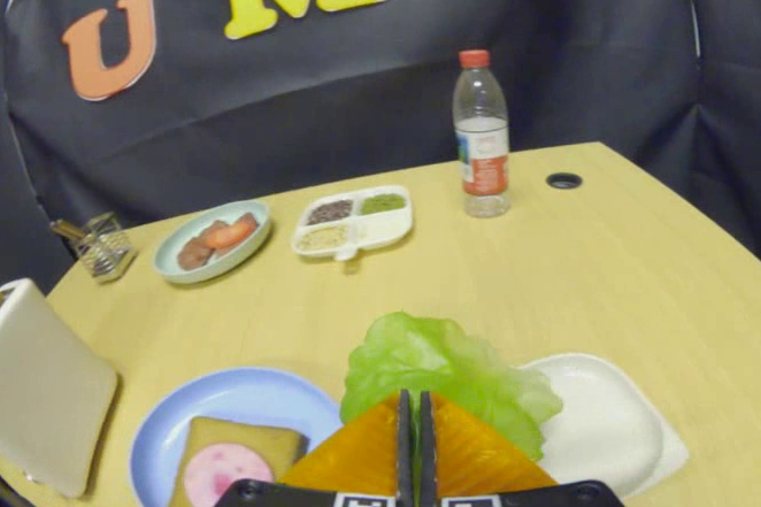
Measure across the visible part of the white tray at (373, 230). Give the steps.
Real size: about 16.6 cm
Edge pixels: (292, 234), (412, 215)
Size in the image = sqrt((412 - 292)^2 + (234 - 215)^2) = 121 px
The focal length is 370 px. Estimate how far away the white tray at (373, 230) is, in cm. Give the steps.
Depth = focal length * real size / size in the image = 370 * 16.6 / 121 = 50.8 cm
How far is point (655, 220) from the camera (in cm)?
42.1
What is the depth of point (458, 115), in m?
0.42
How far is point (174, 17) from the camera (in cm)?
50.6
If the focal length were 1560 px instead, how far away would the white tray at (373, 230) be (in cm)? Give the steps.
Depth = focal length * real size / size in the image = 1560 * 16.6 / 121 = 214.0 cm
